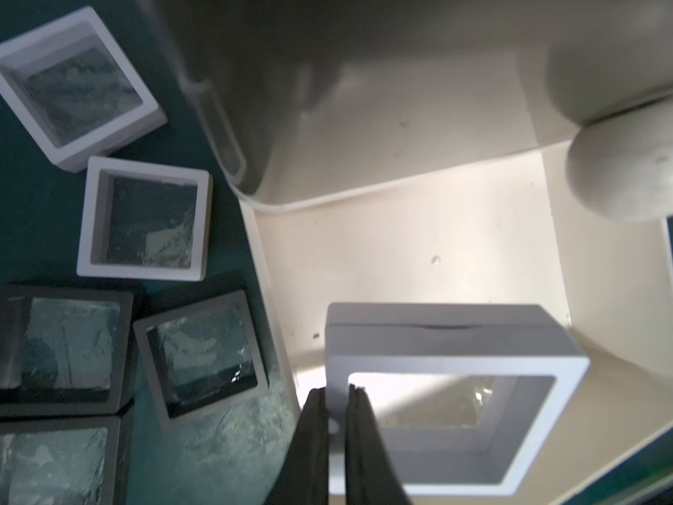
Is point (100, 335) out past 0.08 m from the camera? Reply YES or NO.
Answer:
YES
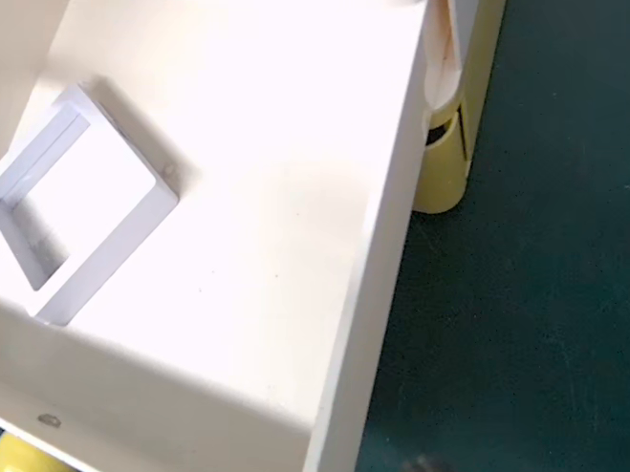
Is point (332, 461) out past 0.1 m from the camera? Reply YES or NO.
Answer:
YES
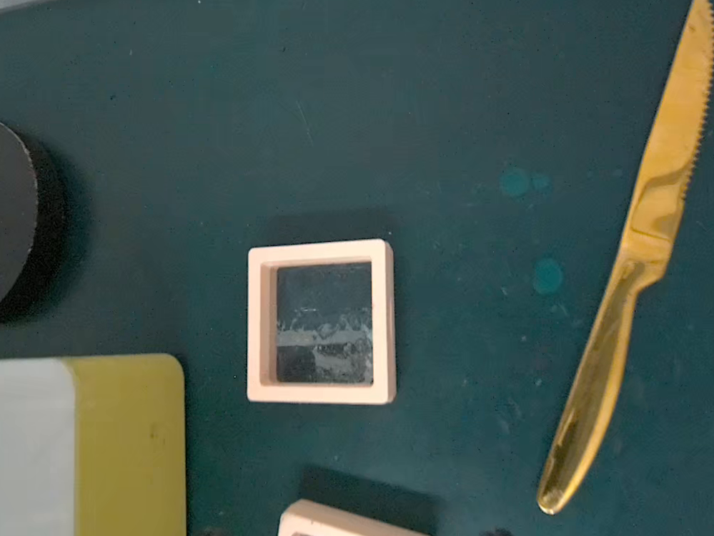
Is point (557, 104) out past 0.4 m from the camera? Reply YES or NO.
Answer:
NO
